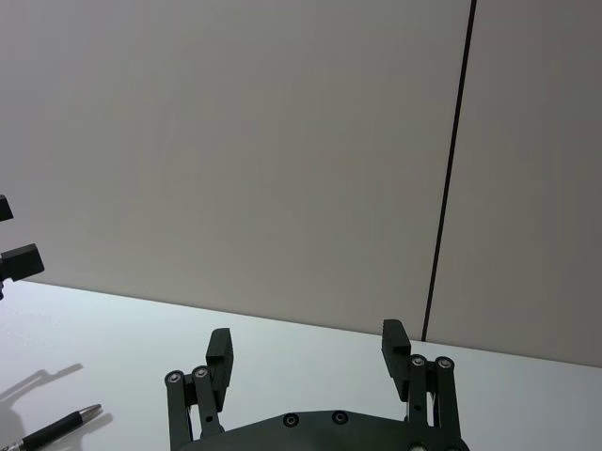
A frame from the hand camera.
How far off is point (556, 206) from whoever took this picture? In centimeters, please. approx. 33.9 centimeters
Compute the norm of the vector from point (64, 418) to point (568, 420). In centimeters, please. approx. 44.1 centimeters
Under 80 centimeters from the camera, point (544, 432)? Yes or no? yes
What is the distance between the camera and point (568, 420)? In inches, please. approx. 13.3 inches
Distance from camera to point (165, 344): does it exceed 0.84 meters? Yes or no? no
